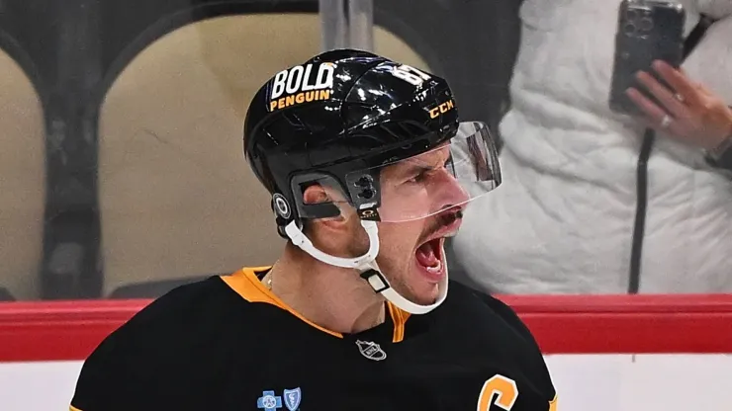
The straight-line distance between the clear plastic visor at x=437, y=177 and the black hockey helmet at x=351, y=130 is 0.14 m.
The real-world length of the black hockey helmet at x=351, y=130 comes to approximately 0.29 m.
Measured across, the black hockey helmet at x=351, y=130 comes to 0.20 m.
